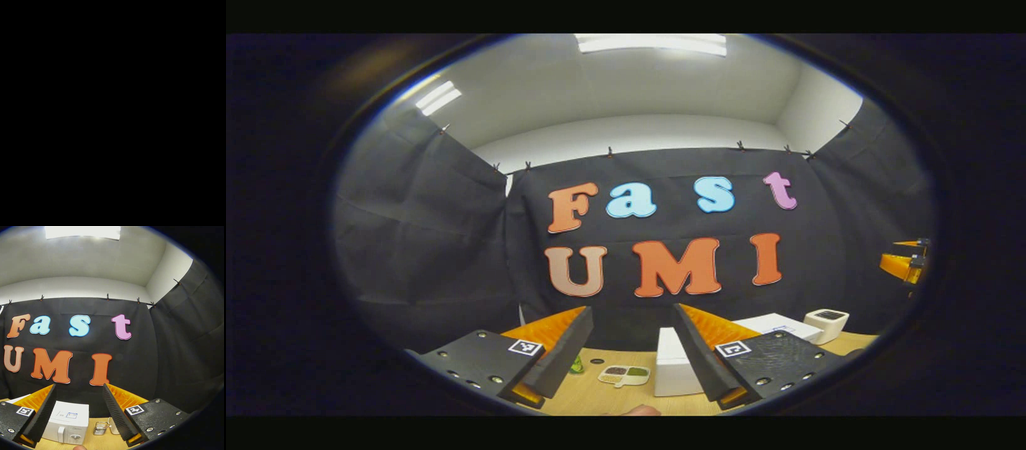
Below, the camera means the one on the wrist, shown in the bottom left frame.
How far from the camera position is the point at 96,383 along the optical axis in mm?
678

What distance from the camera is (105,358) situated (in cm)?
75.4

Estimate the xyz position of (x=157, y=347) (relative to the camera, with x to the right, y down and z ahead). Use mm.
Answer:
(452, 93, 909)

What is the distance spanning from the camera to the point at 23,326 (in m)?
0.688

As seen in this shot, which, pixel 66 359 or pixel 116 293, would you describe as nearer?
pixel 66 359

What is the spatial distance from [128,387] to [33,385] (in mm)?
776

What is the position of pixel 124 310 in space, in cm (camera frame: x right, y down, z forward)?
(13.8, -29.5, 97.0)

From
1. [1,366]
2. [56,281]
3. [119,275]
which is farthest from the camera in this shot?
[119,275]

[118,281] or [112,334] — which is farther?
[118,281]

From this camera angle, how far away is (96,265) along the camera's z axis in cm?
155.0

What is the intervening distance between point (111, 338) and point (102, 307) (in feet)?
1.177

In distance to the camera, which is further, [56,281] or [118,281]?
[118,281]

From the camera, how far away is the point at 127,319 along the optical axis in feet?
3.034

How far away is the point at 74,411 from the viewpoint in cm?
36.6

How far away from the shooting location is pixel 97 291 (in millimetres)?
1725

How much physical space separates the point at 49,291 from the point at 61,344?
1497 mm

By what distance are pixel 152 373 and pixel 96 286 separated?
186.8 cm

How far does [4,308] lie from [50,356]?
1060mm

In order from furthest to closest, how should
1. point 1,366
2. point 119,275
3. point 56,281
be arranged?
point 119,275 > point 56,281 > point 1,366

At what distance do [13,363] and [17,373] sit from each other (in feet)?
0.359

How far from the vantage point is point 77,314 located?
0.843m

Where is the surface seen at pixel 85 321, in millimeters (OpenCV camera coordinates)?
(-218, -160, 826)

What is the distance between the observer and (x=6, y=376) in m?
0.473
